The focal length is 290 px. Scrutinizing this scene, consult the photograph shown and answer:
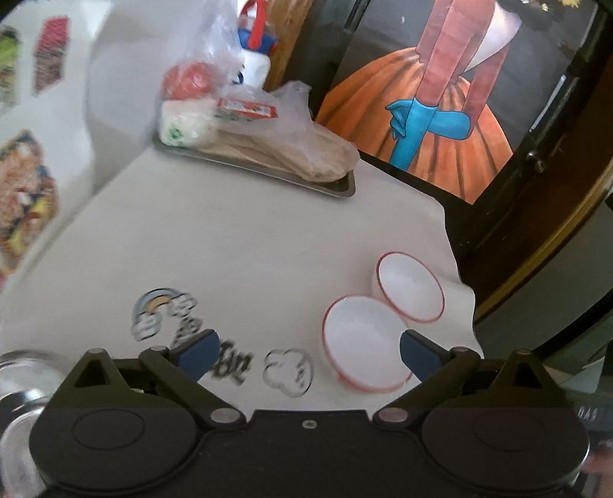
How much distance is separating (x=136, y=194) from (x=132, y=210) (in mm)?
27

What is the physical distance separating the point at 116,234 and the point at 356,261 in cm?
26.4

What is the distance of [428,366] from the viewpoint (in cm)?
10.2

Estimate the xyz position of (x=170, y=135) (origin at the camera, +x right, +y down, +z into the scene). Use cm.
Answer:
(-17.8, -16.6, 31.1)

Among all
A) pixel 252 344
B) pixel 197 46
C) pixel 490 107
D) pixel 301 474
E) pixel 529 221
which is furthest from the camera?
pixel 529 221

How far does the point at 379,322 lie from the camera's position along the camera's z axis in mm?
247

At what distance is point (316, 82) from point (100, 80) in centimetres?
58.7

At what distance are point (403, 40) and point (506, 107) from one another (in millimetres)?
363

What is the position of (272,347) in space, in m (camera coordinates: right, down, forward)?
(-0.030, 0.067, 0.227)

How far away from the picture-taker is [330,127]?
736mm

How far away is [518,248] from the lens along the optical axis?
770mm

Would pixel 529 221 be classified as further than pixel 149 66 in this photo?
Yes

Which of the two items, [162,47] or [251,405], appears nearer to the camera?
[251,405]

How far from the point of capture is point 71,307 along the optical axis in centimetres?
17.4

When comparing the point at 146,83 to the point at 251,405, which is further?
the point at 146,83

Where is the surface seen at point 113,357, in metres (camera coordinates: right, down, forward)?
(-0.145, 0.069, 0.169)

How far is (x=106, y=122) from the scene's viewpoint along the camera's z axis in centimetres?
22.9

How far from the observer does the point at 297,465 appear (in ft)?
0.146

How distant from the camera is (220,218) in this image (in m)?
0.298

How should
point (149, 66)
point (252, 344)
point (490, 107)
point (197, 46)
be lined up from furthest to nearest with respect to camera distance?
point (490, 107) > point (197, 46) > point (149, 66) > point (252, 344)

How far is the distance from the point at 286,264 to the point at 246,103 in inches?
9.35

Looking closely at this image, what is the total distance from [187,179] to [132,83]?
14.7 cm

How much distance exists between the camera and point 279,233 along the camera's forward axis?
315 millimetres
